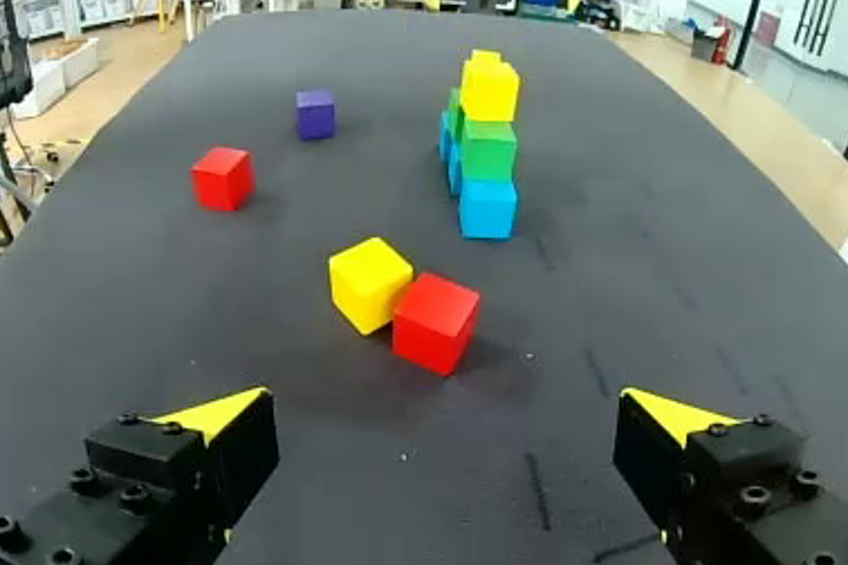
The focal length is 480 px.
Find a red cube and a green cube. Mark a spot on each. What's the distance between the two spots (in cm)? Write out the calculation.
Red cube: at (436, 312), depth ≈ 20.4 cm
Green cube: at (490, 144), depth ≈ 27.7 cm
Difference across the image ≈ 9.1 cm
Depth difference = 27.7 - 20.4 = 7.3 cm
Distance = √(difference across the image² + depth difference²) = √(9.1² + 7.3²) = 11.7 cm
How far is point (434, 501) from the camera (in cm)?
16.4
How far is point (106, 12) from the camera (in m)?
3.268
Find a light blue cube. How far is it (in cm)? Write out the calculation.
Location: (490, 200)
Edge pixels: (489, 182), (489, 238)
Apparent size = 238 - 182 = 56 px
Physical size ≈ 3.5 cm
Depth = focal length × physical size / apparent size = 480 × 3.5 / 56 = 30.0 cm
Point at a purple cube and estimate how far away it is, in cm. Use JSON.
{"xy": [310, 102], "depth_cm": 35.8}
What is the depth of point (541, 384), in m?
0.215
